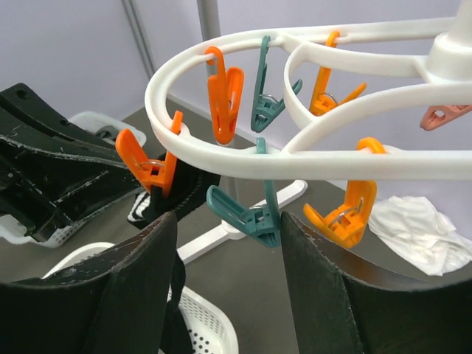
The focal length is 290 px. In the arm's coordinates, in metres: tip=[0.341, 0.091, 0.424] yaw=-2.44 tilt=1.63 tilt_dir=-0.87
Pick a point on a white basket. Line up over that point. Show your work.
White basket: pixel (212, 332)
Where the gripper would land: (228, 218)
Error right in the picture ≈ -0.059 m
Error up in the picture ≈ 0.058 m, after correcting for the viewing angle (in raw pixels, the point is below the landing spot)
Picture right, in the arm's axes = (cos(yaw), sin(yaw)) = (cos(-2.44), sin(-2.44)) = (-0.764, -0.645)
Picture up, in the arm's axes = (-sin(yaw), cos(yaw)) = (0.645, -0.764)
Move = error right × picture right + error up × picture up = -0.059 × (-0.764, -0.645) + 0.058 × (0.645, -0.764) = (0.082, -0.006) m
Target = tip + move = (0.341, 0.091) + (0.082, -0.006) = (0.423, 0.085) m
Length of the move = √(0.082² + (-0.006)²) = 0.082 m
Lined up already (within 0.02 m)? 0.082 ≥ 0.02, so no
